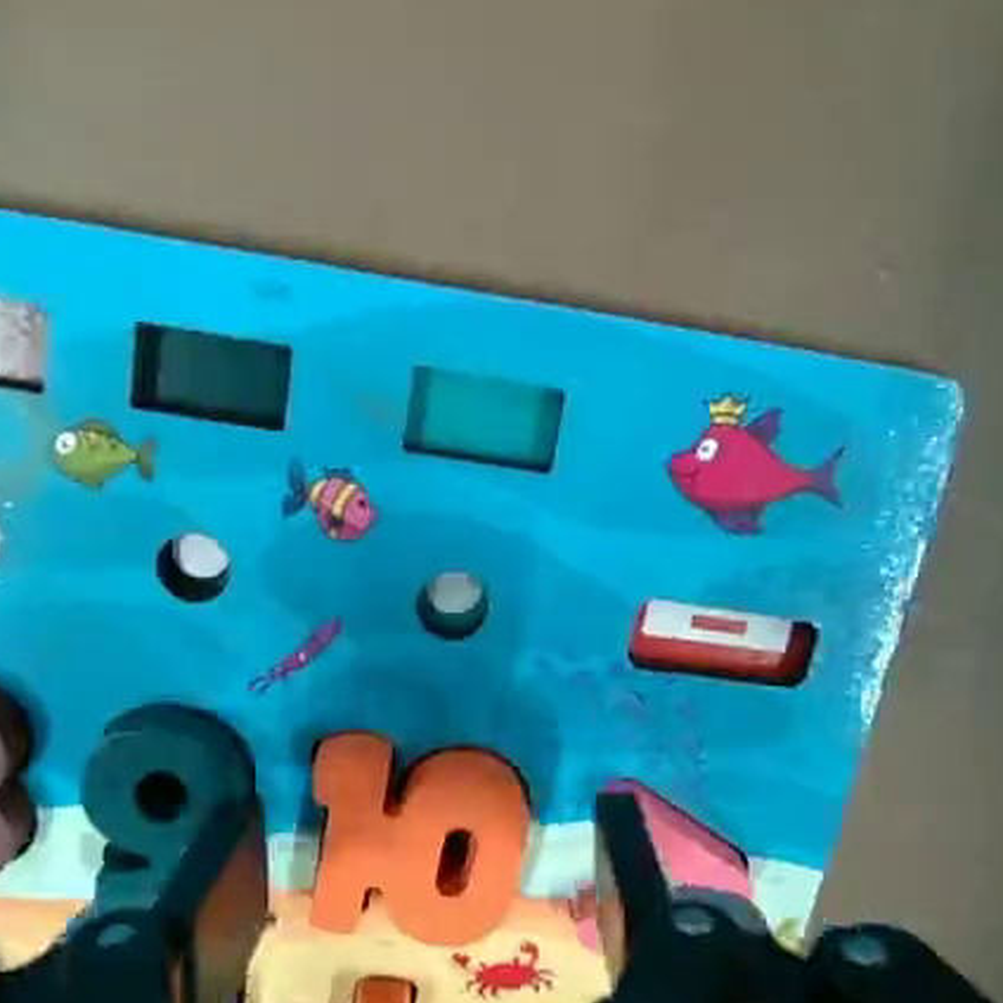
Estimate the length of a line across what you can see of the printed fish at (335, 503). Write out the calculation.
Real size ~ 1.5 cm
Edges: (290, 494), (374, 511)
Size in the image = sqrt((374 - 290)**2 + (511 - 494)**2) = 86 px
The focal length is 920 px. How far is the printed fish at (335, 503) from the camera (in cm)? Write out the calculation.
Distance from the camera = focal length * real size / size in the image = 920 * 1.5 / 86 = 16.0 cm
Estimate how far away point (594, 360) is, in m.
0.155
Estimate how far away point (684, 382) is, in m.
0.157
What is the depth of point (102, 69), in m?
0.144
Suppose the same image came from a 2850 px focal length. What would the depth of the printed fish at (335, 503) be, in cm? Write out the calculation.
Distance from the camera = focal length * real size / size in the image = 2850 * 1.5 / 86 = 49.7 cm
